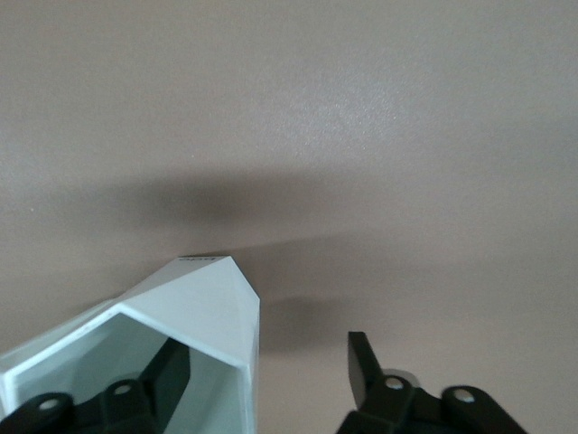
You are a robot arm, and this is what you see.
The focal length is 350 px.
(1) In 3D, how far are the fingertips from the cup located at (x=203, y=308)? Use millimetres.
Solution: The distance separating the cup located at (x=203, y=308) from the fingertips is 46 millimetres.
